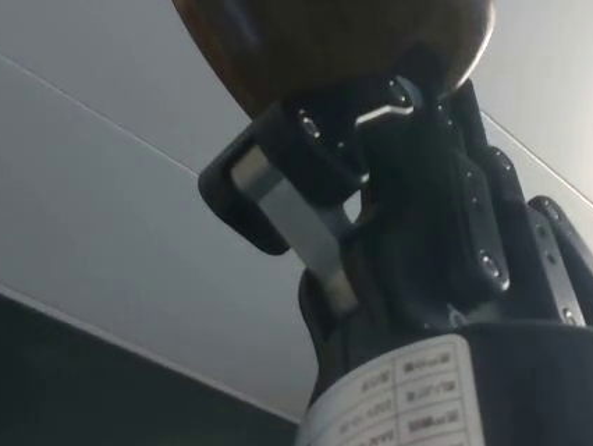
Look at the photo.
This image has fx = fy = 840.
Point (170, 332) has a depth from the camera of 1.80 metres.
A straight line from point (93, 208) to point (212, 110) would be 0.29 metres long.
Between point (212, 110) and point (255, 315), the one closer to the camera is point (212, 110).
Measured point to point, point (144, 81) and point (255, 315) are 0.63 metres apart.
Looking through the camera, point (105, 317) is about 1.72 metres away.
